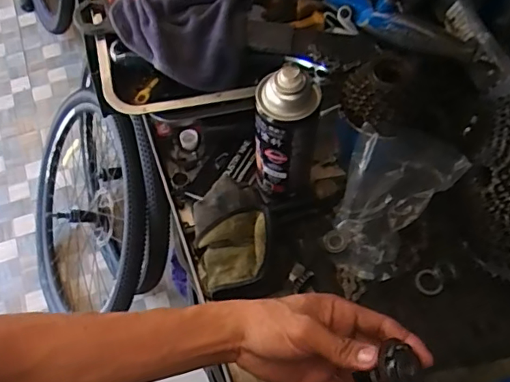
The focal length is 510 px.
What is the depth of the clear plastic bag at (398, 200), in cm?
54.3
